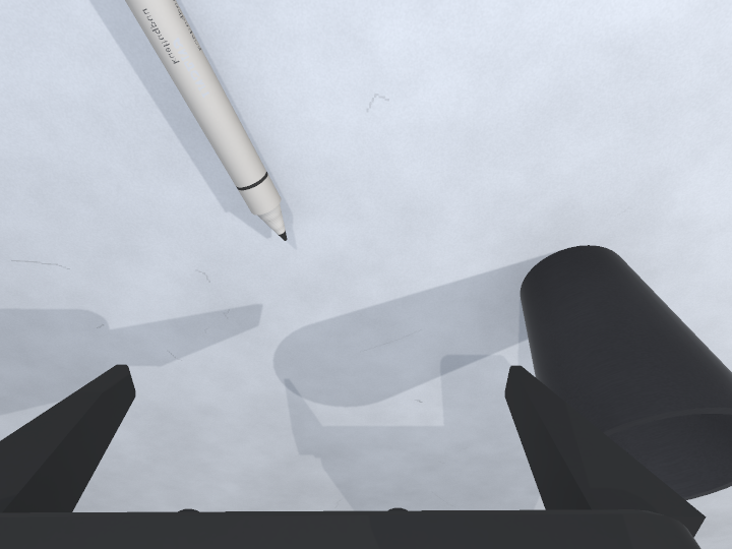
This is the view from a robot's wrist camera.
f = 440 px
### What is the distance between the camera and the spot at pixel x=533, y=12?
Roughly 13.0 cm from the viewpoint.

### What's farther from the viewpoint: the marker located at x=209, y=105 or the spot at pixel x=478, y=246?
It's the spot at pixel x=478, y=246.

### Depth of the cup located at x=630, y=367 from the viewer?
Depth: 13.4 cm.

